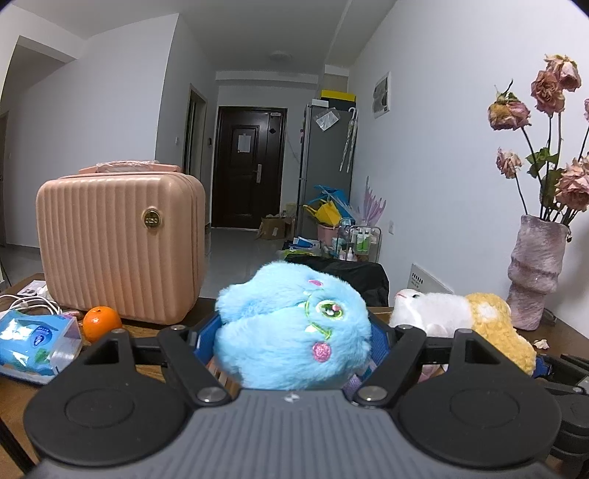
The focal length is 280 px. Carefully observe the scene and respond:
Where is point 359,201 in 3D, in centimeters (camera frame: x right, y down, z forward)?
(63.4, -43.2, 258.0)

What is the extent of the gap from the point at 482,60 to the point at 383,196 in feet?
4.26

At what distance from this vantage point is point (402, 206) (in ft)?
5.33

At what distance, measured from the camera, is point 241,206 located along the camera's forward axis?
465.3 cm

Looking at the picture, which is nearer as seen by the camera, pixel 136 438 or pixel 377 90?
pixel 136 438

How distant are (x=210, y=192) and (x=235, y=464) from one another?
15.558 ft

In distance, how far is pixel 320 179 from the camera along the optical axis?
9.423 feet

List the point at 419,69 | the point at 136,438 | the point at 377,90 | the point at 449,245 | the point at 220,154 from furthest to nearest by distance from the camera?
the point at 220,154
the point at 377,90
the point at 419,69
the point at 449,245
the point at 136,438

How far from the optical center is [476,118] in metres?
0.86

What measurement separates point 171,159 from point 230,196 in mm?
1897

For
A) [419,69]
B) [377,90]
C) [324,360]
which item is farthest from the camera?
[377,90]

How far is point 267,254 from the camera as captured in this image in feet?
11.39

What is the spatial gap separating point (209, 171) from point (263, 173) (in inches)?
36.02

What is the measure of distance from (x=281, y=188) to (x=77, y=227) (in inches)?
173.54

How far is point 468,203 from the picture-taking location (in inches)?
38.15

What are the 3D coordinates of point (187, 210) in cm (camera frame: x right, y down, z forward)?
(-14.9, -5.1, 36.7)

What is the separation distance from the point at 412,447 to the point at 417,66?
72.94 inches

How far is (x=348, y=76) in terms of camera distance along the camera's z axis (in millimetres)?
3063

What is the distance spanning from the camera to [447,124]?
3.557 feet

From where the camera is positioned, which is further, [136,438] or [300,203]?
[300,203]

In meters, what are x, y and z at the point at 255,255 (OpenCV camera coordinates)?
(-0.465, 0.110, 3.394)

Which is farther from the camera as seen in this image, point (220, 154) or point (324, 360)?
point (220, 154)

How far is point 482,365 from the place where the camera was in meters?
0.06
